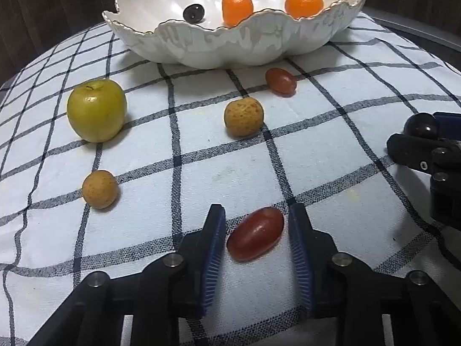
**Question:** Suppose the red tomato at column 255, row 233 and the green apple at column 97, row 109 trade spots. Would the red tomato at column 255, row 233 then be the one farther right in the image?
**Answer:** No

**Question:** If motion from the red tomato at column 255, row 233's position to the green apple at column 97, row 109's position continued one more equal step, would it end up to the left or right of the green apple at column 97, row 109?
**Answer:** Left

